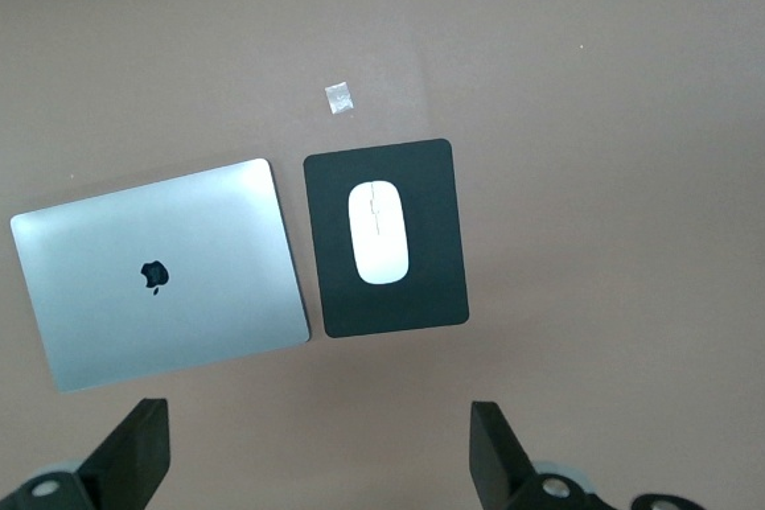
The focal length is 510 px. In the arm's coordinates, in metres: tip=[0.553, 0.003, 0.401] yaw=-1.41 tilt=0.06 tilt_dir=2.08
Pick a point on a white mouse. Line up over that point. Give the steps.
White mouse: pixel (377, 219)
Where the gripper would land: (363, 236)
Offset right in the picture ≈ 0.016 m
Offset up in the picture ≈ 0.019 m
Picture right, in the arm's axes = (cos(yaw), sin(yaw)) = (cos(-1.41), sin(-1.41)) = (0.160, -0.987)
Picture up, in the arm's axes = (-sin(yaw), cos(yaw)) = (0.987, 0.160)
Move = offset right * picture right + offset up * picture up = 0.016 * (0.160, -0.987) + 0.019 * (0.987, 0.160) = (0.021, -0.013) m
Target = tip + move = (0.553, 0.003) + (0.021, -0.013) = (0.574, -0.010) m
Distance to move = sqrt(0.021^2 + (-0.013)^2) = 0.025 m
Lined up before moving (within 0.02 m)? 0.025 >= 0.02, so no
